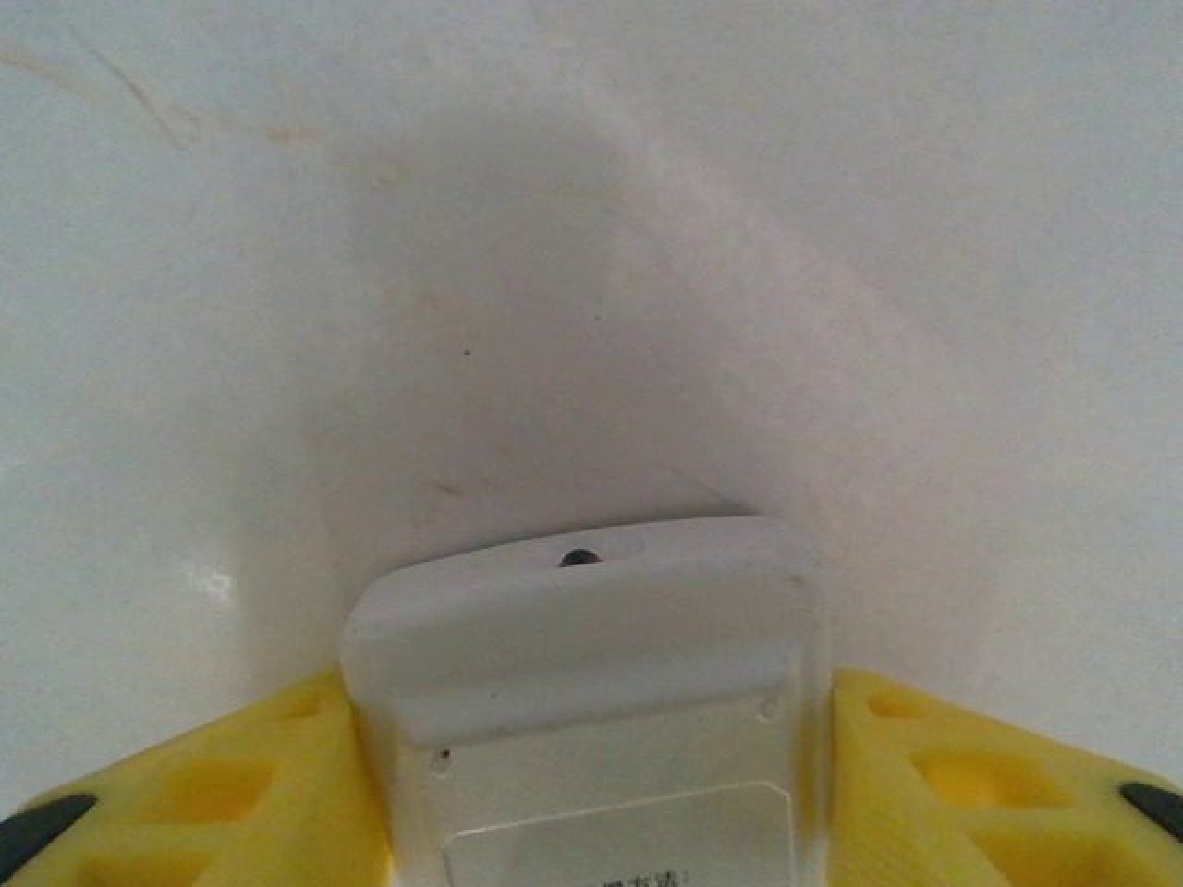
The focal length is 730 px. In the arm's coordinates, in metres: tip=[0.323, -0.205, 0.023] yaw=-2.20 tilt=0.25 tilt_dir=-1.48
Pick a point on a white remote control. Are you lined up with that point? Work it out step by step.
White remote control: pixel (583, 629)
Where the gripper would land: (604, 713)
Gap right in the image ≈ -0.004 m
Gap up in the image ≈ 0.019 m
Image right, in the arm's axes = (cos(yaw), sin(yaw)) = (cos(-2.20), sin(-2.20)) = (-0.589, -0.808)
Image up, in the arm's axes = (-sin(yaw), cos(yaw)) = (0.808, -0.589)
Move = gap right · image right + gap up · image up = -0.004 · (-0.589, -0.808) + 0.019 · (0.808, -0.589) = (0.018, -0.008) m
Goal = tip + move = (0.323, -0.205) + (0.018, -0.008) = (0.341, -0.213) m
Length of the move = √(0.018² + (-0.008)²) = 0.01970 m
Lined up (within 0.02 m)? 0.01970 < 0.02, so yes
